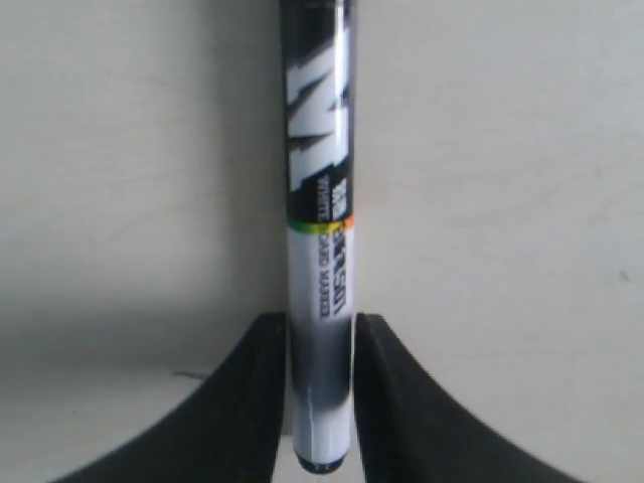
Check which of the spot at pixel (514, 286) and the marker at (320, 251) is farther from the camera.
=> The spot at pixel (514, 286).
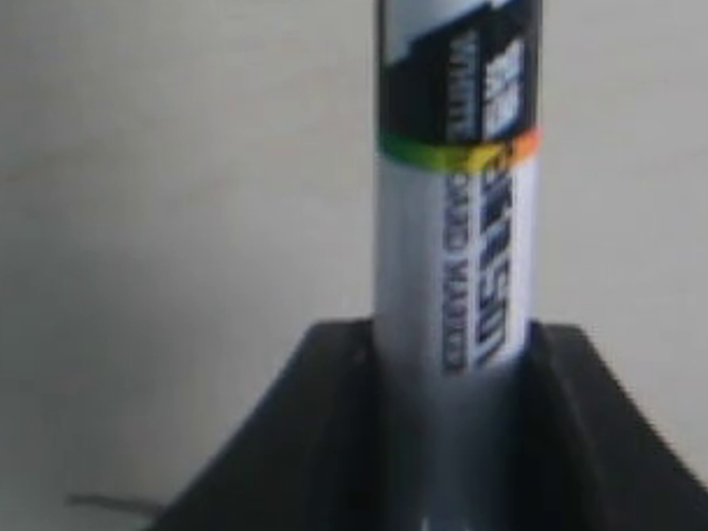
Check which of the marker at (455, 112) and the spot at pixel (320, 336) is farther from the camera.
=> The spot at pixel (320, 336).
